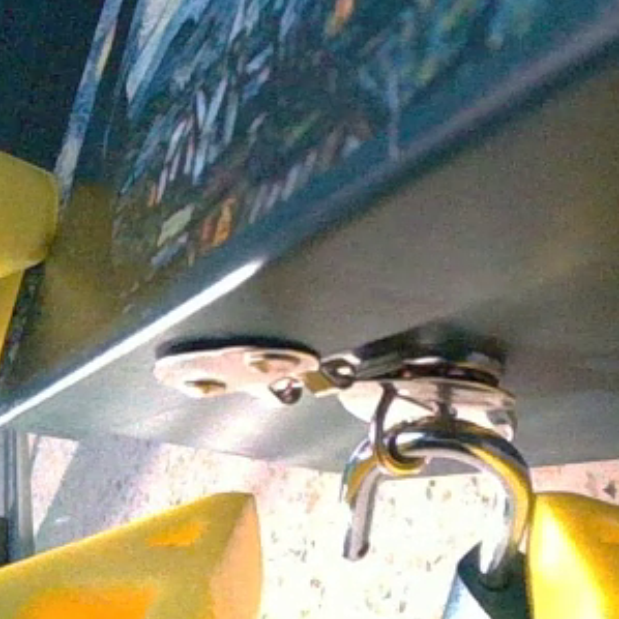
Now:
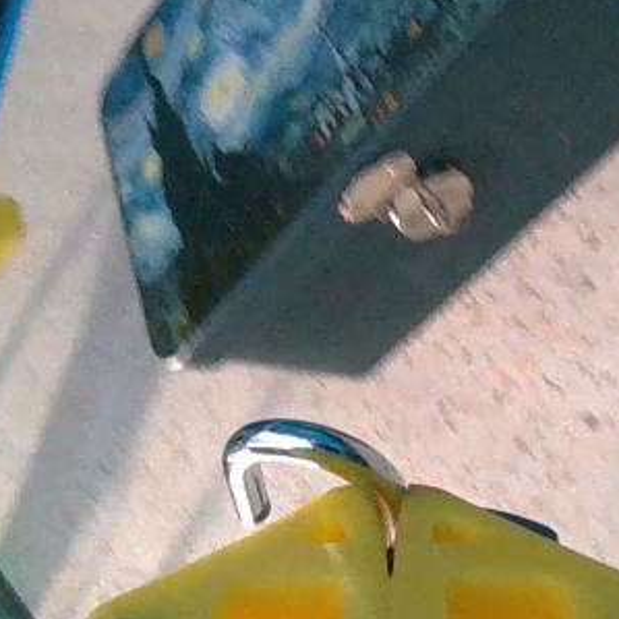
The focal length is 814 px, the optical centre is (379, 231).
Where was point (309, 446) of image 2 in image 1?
moved
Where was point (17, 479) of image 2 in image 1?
[68, 459]
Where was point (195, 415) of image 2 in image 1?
[199, 456]
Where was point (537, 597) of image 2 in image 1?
on the gripper
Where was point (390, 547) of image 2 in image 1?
on the gripper
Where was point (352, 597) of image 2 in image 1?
on the gripper
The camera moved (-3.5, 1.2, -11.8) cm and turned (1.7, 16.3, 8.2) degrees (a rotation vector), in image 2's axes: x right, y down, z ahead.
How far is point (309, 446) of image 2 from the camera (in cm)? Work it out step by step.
Same point in image 1: it moved, so can't triangulate
Depth ≈ 8.8 cm
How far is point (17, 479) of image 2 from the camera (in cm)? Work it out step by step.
Same point in image 1: (68, 459)
Lens distortion: small
Without the rotation = (68, 459) rotated by (-1.7, -16.3, -8.2) degrees = (-196, 594)
Disparity in x = -196 - 17 = -213 px
Pixels from centre = -196 - 379 = -575 px
Depth = (focal length * move right - pixels from centre * move ahead) / disparity = (814 * (-3.5) - (-575) * (-11.8)) / (-213) = (-2849 - 6785) / (-213) = -9634 / (-213) = 45.2 cm
